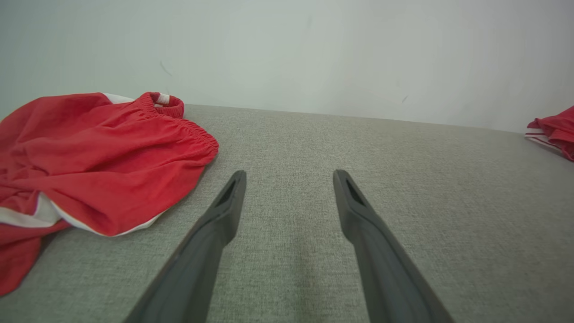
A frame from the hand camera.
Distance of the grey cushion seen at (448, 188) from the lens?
20 centimeters.

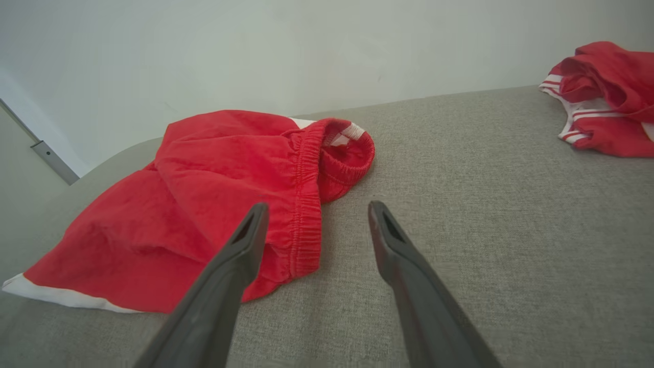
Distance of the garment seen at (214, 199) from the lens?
17 centimeters.

